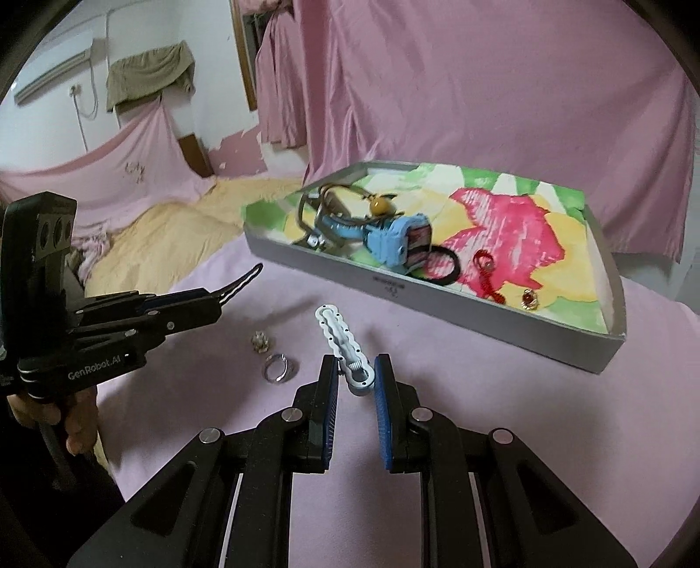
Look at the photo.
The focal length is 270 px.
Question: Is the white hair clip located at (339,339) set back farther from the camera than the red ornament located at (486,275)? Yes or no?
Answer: No

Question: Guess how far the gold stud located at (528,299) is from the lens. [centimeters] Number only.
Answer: 16.4

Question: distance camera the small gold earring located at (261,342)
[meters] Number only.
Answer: 0.185

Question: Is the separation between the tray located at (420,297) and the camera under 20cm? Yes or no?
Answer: Yes

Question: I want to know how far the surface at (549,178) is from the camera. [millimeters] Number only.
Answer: 655

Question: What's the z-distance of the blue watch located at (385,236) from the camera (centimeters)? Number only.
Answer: 18.8

